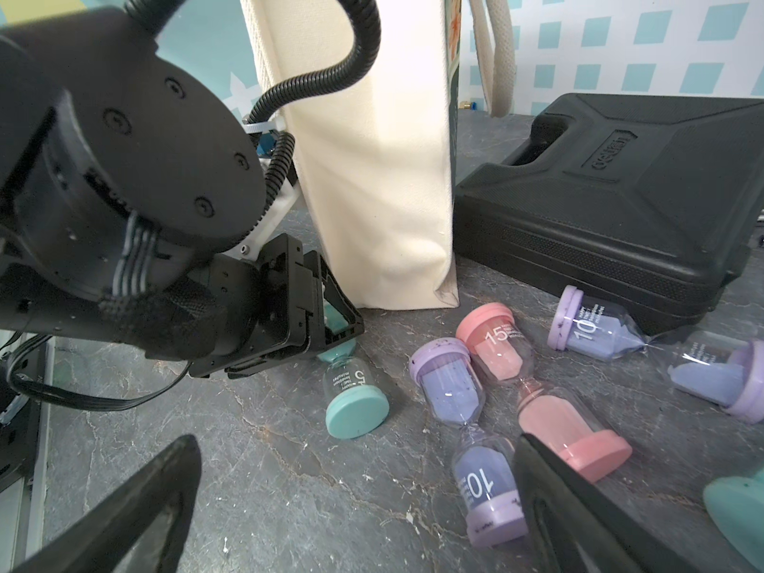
left or right for the purple hourglass located at (478, 447)
right
Give the distance from the end effector fingertips to the teal hourglass located at (354, 392). Give it in centimeters. Number only.
11.4
Quick one: depth of the purple hourglass located at (478, 447) (centimeters)? Number only.
17.5
